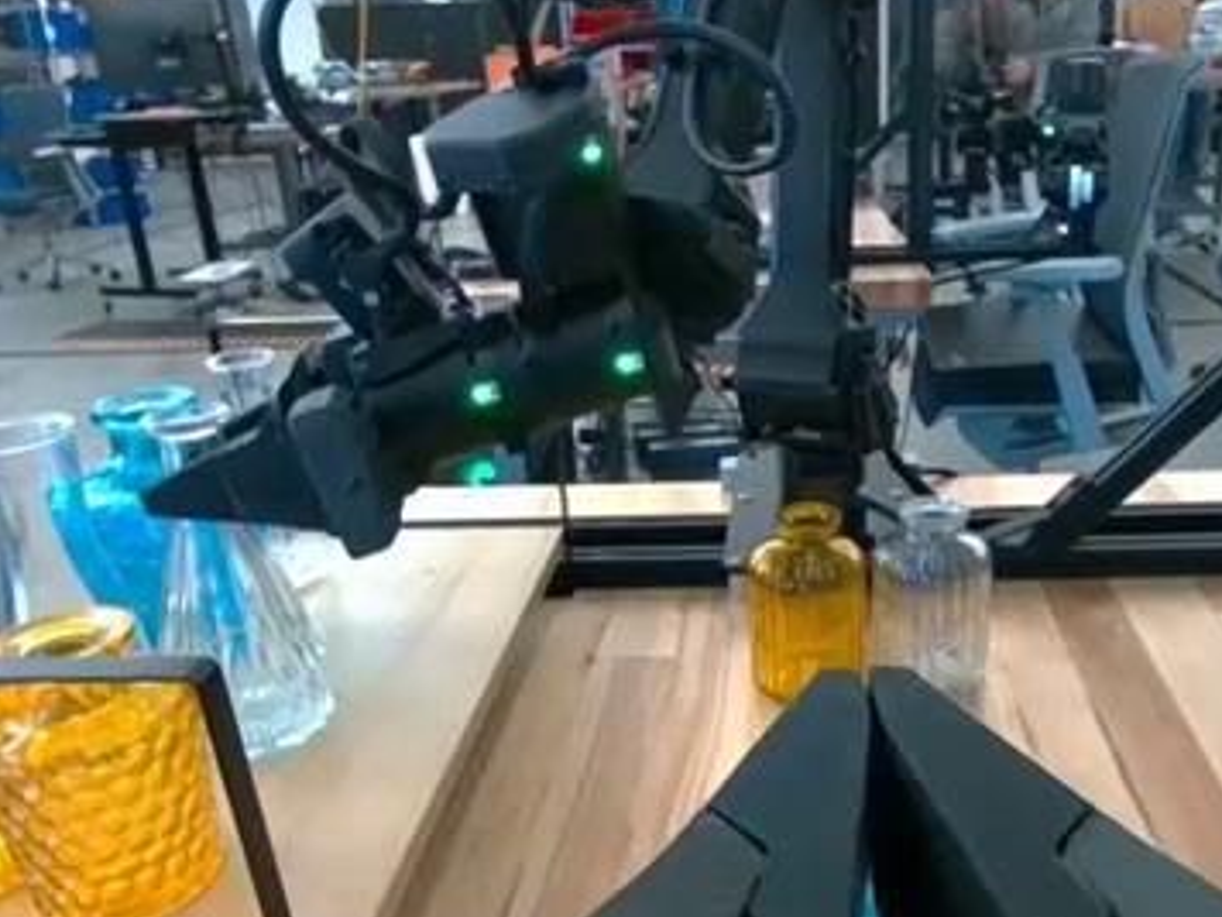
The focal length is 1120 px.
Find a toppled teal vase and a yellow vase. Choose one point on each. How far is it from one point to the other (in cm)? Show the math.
Toppled teal vase: at (114, 534), depth ≈ 47.7 cm
Yellow vase: at (808, 564), depth ≈ 57.0 cm
Difference across the image ≈ 30.3 cm
Depth difference = 57.0 - 47.7 = 9.3 cm
Straight-line distance = √(difference across the image² + depth difference²) = √(30.3² + 9.3²) = 31.7 cm
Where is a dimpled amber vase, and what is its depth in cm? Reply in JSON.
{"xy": [84, 753], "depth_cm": 36.4}
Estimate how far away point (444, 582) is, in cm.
63.0
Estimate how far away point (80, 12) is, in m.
4.786
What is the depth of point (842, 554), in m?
0.576
